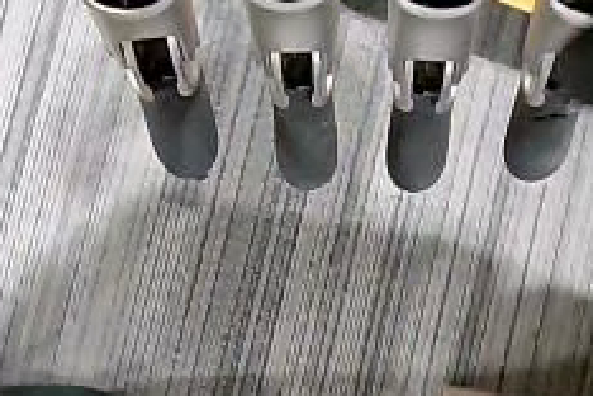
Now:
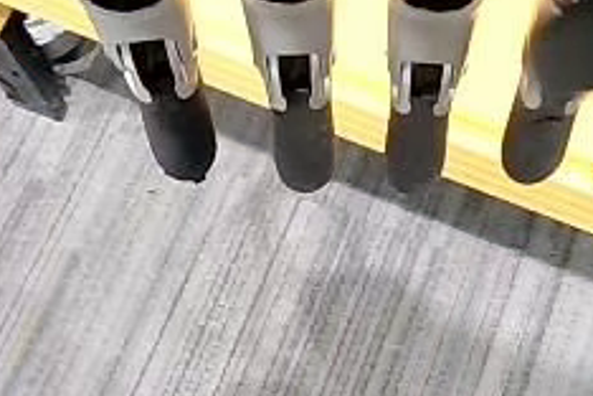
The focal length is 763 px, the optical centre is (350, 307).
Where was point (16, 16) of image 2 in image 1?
out of view
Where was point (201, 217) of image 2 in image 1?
out of view
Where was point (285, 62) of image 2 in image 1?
on the gripper
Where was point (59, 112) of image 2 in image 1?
out of view
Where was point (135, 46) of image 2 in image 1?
on the gripper
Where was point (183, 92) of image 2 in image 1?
on the gripper
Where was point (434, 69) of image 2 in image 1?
on the gripper
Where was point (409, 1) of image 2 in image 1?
on the gripper
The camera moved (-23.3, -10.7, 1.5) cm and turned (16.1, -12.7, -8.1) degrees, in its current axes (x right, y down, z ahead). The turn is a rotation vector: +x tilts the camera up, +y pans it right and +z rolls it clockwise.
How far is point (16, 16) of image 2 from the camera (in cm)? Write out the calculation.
In image 1: out of view, so can't triangulate
Estimated depth ≈ 55.6 cm
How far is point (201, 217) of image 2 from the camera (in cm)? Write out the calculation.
In image 1: out of view, so can't triangulate
Estimated depth ≈ 61.6 cm
